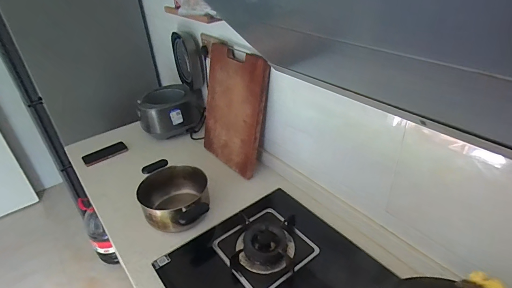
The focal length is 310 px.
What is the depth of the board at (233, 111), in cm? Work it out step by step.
Edge pixels: (250, 53), (238, 174)
Real span ≈ 41.1 cm
Span in the image = sqrt((250 - 238)^2 + (174 - 53)^2) = 122 px
Distance = focal length * real span / span in the image = 310 * 41.1 / 122 = 104.4 cm
